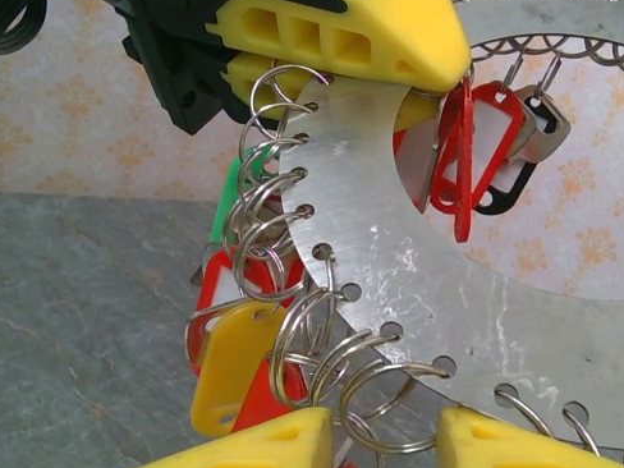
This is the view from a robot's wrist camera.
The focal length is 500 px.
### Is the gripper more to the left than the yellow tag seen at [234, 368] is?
no

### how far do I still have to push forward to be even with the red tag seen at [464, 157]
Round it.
Still 7 centimeters.

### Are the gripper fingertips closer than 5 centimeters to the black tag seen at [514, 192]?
no

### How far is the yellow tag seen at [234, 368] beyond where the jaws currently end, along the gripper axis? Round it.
4 centimeters or so.

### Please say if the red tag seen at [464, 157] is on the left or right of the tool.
Right!

